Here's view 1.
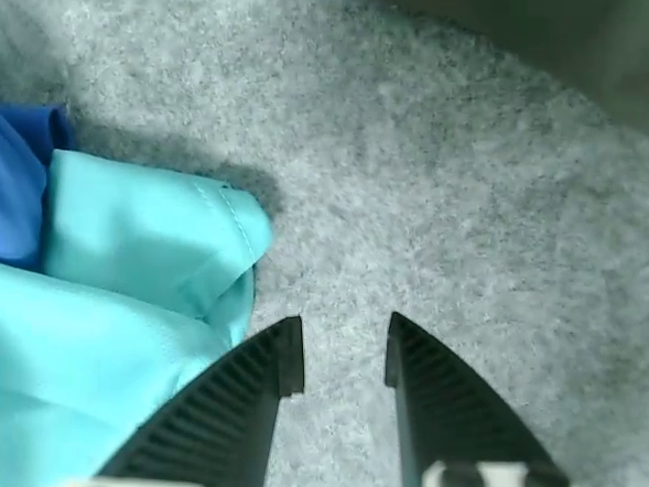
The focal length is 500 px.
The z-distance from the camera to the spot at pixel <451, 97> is 17.4 centimetres.
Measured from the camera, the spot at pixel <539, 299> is 19.5 centimetres away.
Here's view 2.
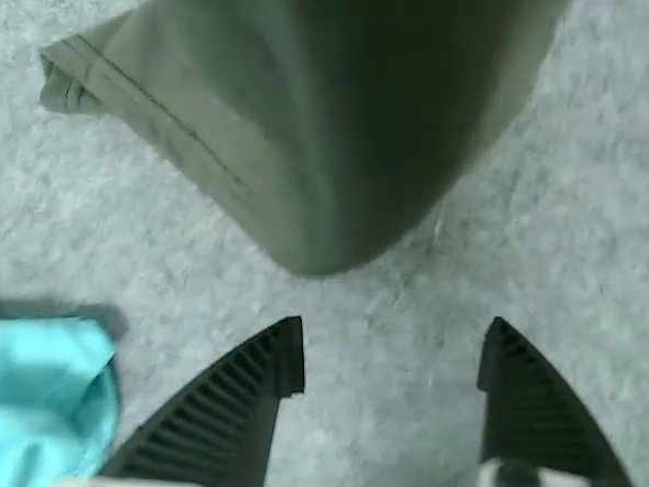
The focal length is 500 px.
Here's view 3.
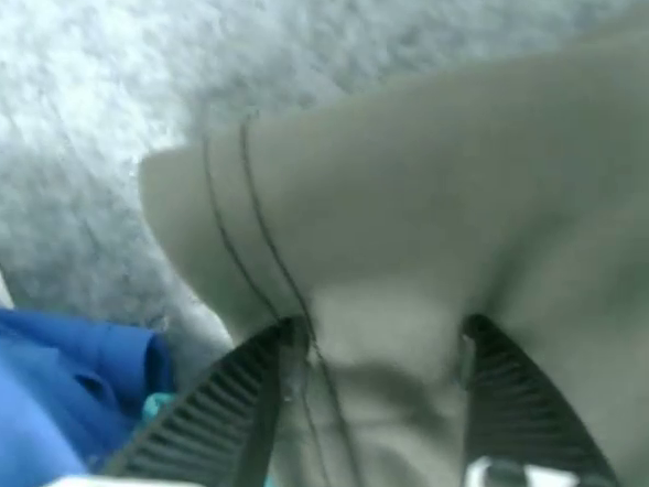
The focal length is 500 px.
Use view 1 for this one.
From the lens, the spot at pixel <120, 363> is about 14.8 centimetres away.
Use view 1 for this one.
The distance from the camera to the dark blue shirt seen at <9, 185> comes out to 14.7 centimetres.
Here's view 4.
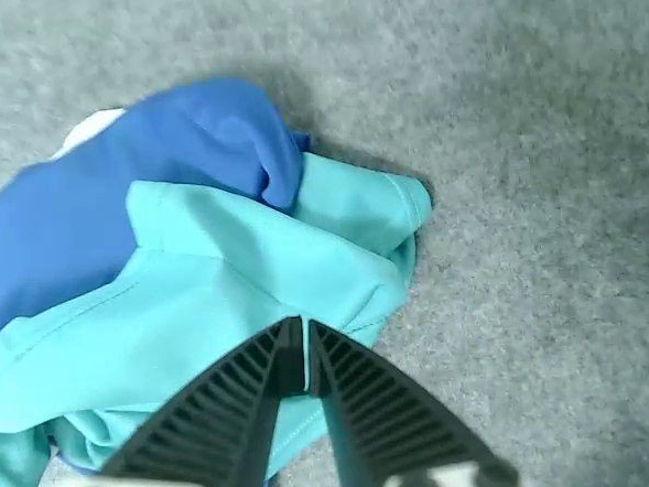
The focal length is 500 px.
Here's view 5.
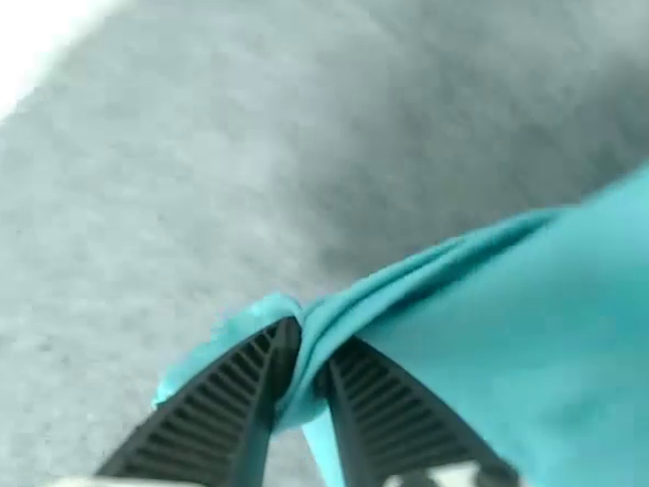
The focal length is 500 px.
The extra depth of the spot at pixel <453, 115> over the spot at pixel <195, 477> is 11.6 centimetres.
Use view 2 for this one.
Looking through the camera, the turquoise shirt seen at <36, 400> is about 23.7 centimetres away.
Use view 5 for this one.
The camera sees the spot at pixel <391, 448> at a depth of 8.6 centimetres.
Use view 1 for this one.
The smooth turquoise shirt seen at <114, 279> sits 16.1 centimetres from the camera.
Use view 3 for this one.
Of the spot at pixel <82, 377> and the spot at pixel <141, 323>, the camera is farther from the spot at pixel <141, 323>.
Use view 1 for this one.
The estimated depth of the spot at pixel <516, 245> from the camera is 18.9 centimetres.
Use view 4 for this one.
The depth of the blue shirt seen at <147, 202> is 22.9 centimetres.
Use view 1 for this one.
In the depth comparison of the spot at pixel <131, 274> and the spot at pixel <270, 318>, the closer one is the spot at pixel <131, 274>.
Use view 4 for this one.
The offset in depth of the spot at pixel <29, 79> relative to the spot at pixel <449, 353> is 5.7 centimetres.
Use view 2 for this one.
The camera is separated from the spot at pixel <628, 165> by 24.1 centimetres.
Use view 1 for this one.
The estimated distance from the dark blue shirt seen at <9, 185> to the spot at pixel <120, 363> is 6.1 centimetres.
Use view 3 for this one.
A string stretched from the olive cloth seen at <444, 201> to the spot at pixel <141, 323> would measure 7.9 centimetres.
